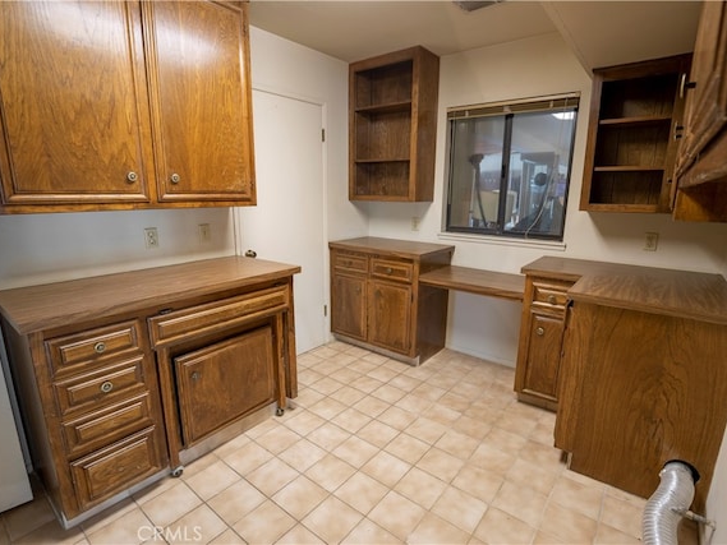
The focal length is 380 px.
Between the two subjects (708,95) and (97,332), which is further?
(97,332)

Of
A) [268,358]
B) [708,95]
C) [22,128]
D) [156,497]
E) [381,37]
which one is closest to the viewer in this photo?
[708,95]

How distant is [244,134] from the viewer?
2.12m

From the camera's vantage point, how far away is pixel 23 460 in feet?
5.49

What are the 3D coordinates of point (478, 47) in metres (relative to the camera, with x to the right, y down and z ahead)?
(0.84, -1.65, 2.81)

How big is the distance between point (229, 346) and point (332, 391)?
3.07ft

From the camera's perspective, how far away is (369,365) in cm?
304

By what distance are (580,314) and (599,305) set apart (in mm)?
91

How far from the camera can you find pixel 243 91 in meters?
2.08

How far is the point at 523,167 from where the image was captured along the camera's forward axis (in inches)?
111

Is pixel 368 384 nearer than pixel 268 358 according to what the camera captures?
No

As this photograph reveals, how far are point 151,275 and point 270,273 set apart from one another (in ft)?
1.99

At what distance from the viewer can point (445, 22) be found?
2.40m

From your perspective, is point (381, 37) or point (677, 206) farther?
point (381, 37)

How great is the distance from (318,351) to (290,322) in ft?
3.59

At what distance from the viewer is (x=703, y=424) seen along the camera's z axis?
157 cm

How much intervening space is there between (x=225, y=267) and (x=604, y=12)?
211 cm

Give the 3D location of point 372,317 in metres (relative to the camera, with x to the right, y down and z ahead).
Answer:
(0.07, 0.37, 3.16)

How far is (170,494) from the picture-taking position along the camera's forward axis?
68.3 inches

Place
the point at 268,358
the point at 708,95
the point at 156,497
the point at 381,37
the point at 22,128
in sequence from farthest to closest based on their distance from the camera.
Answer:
the point at 381,37
the point at 268,358
the point at 156,497
the point at 22,128
the point at 708,95

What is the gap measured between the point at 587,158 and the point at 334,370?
2.22 m

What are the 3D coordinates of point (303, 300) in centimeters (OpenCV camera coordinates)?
(-51, 24, 321)

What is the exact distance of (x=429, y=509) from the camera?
167cm
